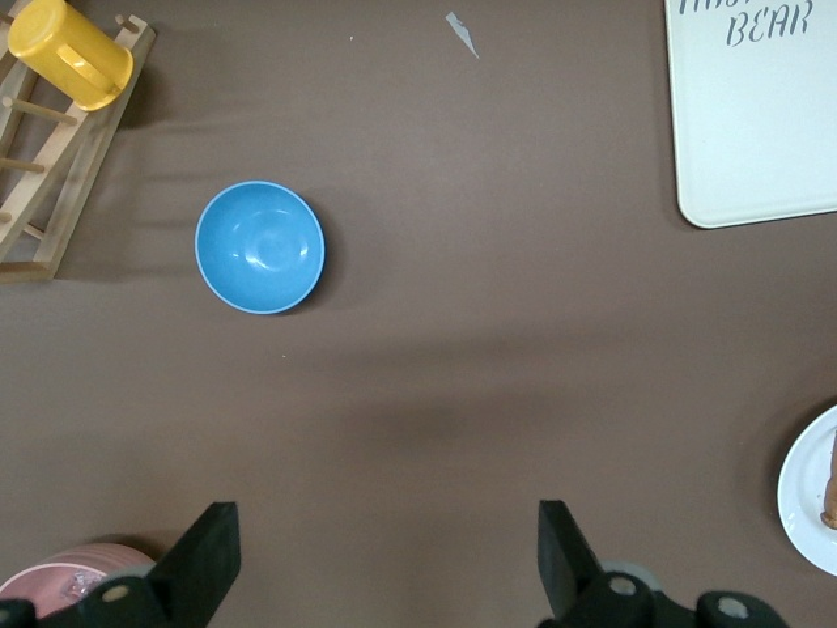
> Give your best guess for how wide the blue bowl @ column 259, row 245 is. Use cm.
13.2 cm
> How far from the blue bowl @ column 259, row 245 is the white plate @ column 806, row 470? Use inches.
25.6 in
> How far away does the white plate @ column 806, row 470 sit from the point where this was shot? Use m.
0.553 m
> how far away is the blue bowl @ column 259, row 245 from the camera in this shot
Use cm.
55.3 cm
